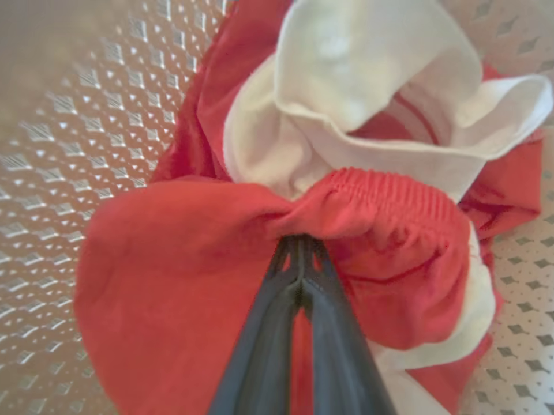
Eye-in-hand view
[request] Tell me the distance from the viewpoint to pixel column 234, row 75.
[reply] Depth: 12.7 cm.
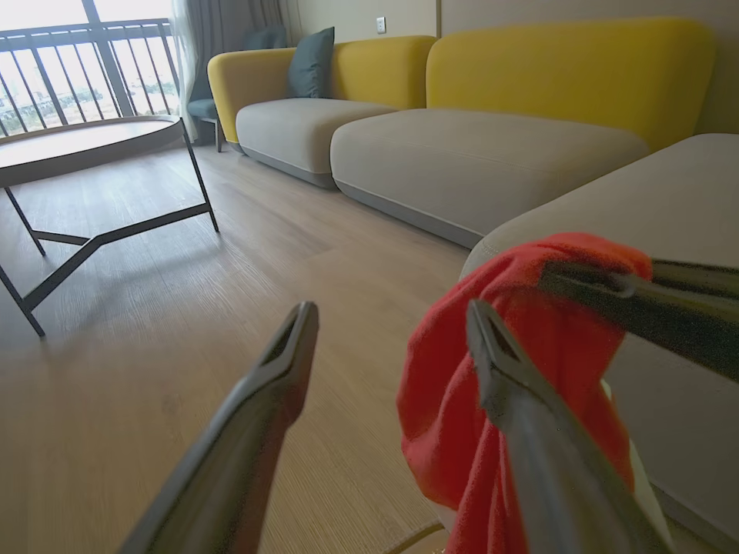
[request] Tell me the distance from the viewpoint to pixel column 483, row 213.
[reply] Depth: 104.8 cm.
